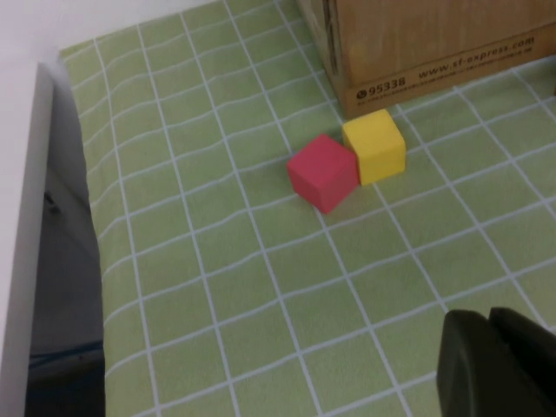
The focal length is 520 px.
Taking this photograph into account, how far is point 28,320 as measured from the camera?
437 mm

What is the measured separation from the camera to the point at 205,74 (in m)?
0.54

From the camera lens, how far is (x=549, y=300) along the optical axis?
1.130 feet

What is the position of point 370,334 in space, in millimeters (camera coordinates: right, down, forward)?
(64, 80, 354)

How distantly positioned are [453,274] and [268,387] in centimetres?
14.8

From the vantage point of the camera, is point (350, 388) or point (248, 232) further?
point (248, 232)

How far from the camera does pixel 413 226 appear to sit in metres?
0.39

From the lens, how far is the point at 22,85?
1.941ft

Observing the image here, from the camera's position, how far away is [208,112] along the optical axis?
509 mm

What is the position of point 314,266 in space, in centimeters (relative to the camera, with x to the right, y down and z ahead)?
(2.9, 3.8, 39.1)

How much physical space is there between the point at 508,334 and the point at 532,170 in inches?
13.63

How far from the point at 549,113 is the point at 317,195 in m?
0.21

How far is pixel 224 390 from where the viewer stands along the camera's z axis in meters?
0.35

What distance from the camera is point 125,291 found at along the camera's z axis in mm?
410

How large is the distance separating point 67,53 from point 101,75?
0.226 feet

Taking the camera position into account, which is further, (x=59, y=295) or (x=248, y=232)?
(x=59, y=295)

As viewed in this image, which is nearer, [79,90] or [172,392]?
[172,392]

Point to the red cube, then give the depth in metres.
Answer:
(323, 170), 0.392 metres
